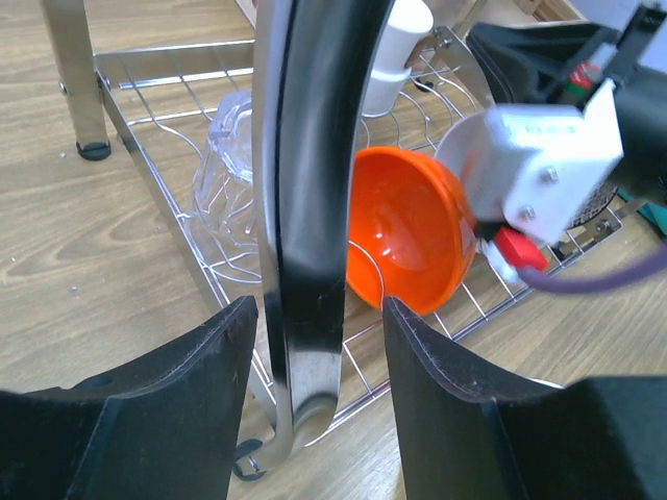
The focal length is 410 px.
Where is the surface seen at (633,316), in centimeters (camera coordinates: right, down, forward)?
(32.3, 6.6, 43.9)

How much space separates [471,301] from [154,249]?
0.893 feet

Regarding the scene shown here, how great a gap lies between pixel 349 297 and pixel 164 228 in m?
0.153

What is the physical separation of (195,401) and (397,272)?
0.712ft

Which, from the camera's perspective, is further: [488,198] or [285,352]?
[488,198]

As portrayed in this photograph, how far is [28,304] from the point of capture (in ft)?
0.836

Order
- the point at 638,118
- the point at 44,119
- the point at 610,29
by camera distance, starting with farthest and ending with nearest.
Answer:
the point at 44,119
the point at 610,29
the point at 638,118

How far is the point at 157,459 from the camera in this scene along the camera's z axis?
68 mm

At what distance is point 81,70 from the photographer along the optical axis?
25.9 centimetres

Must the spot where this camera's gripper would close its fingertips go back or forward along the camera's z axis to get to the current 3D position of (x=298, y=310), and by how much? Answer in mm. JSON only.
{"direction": "back", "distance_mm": 47}

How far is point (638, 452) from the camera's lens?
0.099 ft

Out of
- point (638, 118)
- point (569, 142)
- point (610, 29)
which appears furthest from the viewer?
point (610, 29)

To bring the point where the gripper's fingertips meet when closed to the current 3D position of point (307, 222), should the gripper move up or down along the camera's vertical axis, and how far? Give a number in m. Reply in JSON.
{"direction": "up", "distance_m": 0.026}

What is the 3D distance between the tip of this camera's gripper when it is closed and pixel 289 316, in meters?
0.047

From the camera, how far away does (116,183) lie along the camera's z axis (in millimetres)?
314

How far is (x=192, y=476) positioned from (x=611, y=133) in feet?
0.620

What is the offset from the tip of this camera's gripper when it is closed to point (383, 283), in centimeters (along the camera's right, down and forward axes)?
(4.0, 0.2, 14.2)

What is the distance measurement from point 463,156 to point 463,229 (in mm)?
133

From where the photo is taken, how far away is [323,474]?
264mm

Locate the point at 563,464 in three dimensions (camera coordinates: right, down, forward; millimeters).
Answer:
(22, 20, 39)

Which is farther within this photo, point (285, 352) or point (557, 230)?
point (557, 230)

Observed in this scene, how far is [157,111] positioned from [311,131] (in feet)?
1.109

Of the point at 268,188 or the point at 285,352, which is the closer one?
the point at 268,188

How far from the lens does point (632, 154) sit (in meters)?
0.192

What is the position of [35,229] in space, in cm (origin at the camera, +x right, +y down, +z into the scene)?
(-20.7, -1.8, 27.8)

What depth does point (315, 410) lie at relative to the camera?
5.05 inches

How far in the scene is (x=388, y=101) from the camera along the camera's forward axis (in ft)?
1.197
